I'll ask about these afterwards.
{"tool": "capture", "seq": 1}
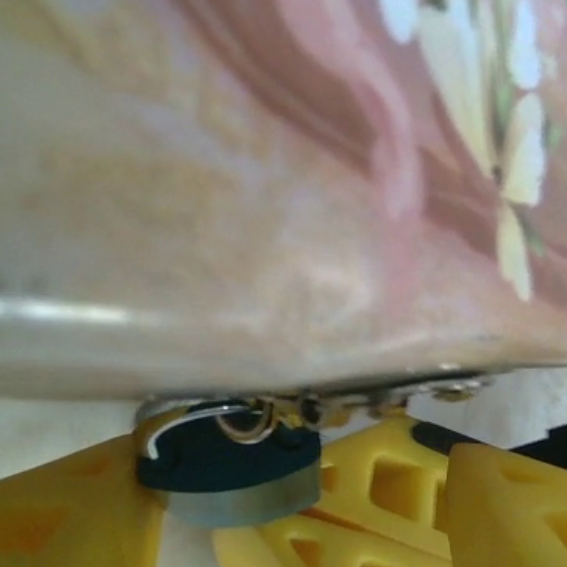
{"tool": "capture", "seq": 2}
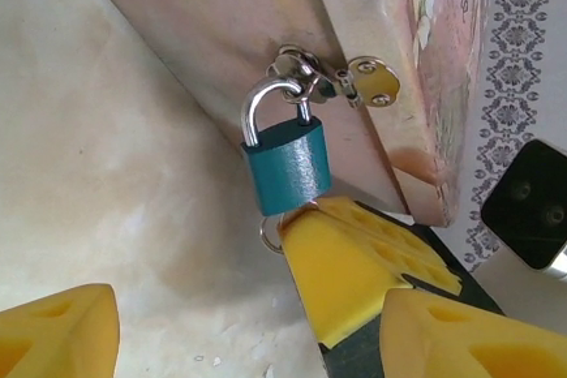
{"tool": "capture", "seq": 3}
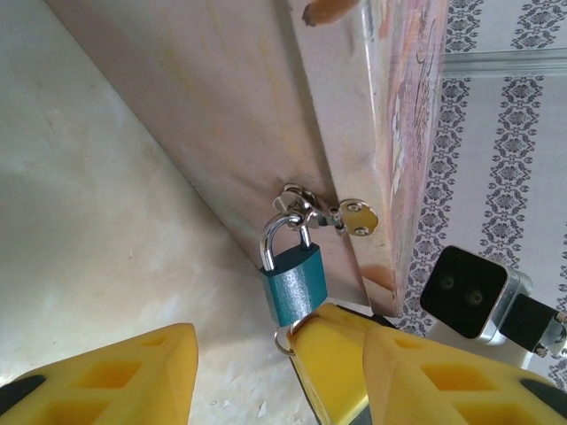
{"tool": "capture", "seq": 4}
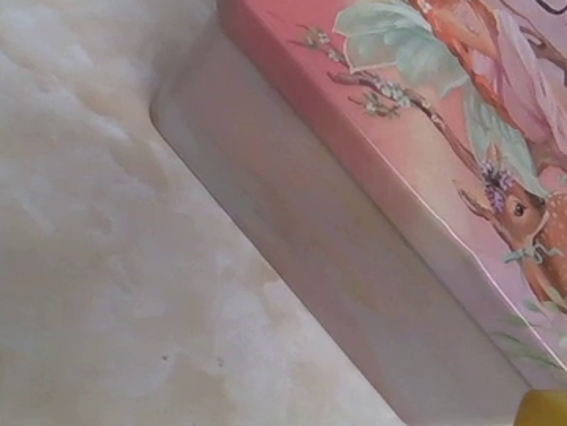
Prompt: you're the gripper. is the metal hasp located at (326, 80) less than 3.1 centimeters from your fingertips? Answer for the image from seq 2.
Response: No.

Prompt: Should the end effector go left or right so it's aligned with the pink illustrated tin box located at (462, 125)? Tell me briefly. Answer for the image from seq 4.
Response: It's right for the pink illustrated tin box located at (462, 125).

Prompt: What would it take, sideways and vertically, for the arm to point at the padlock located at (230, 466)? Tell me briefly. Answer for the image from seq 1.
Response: Just 1.0 centimeters left and 1.1 centimeters up.

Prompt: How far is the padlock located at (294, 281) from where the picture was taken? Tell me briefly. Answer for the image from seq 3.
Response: Its depth is about 12.8 centimeters.

